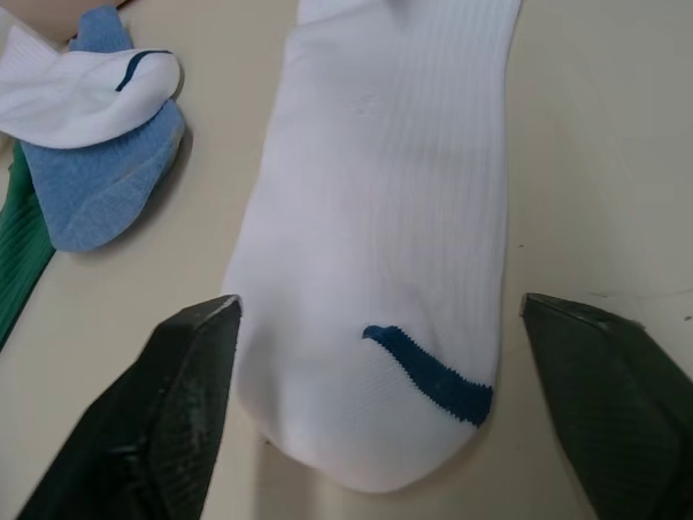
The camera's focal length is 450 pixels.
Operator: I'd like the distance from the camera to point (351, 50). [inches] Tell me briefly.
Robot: Looks like 6.5in.
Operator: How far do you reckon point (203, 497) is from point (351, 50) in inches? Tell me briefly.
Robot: Just about 5.8in.
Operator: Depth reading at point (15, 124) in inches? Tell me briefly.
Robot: About 9.3in from the camera.
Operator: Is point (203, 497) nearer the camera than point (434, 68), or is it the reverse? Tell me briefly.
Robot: Point (203, 497), I think.
